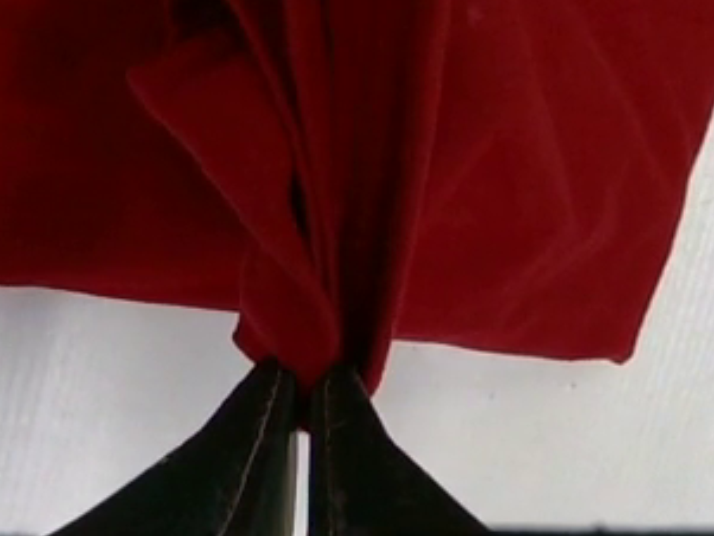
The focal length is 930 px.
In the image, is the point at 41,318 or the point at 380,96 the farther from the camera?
the point at 41,318

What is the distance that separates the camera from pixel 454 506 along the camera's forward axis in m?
0.09

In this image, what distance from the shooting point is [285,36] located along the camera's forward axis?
16.6 cm

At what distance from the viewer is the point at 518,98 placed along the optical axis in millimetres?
210

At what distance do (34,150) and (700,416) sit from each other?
215mm

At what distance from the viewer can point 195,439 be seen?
10.6 cm

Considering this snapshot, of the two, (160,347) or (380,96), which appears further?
(160,347)

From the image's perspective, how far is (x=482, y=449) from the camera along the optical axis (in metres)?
0.28

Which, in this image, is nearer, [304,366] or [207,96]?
[304,366]

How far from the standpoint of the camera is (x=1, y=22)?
7.94 inches

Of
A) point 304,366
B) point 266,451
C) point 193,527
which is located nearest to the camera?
point 193,527

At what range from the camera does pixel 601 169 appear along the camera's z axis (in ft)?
0.80

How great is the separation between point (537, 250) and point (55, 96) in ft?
0.39

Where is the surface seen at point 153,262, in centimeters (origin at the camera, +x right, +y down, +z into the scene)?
(-4.8, -0.1, 21.9)

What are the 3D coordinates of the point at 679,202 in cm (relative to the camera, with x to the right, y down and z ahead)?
(9.2, -1.9, 26.6)

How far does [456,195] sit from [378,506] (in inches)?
5.14

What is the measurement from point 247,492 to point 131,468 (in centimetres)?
16.5

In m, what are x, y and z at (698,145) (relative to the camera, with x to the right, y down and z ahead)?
(0.098, -0.035, 0.266)

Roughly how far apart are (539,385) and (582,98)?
8.8 cm

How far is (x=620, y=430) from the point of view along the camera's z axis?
0.945ft

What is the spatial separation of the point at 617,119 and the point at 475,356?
0.08 m

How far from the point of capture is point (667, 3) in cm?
24.7

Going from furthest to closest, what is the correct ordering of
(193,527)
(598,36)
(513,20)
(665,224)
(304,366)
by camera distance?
(665,224) > (598,36) > (513,20) > (304,366) > (193,527)
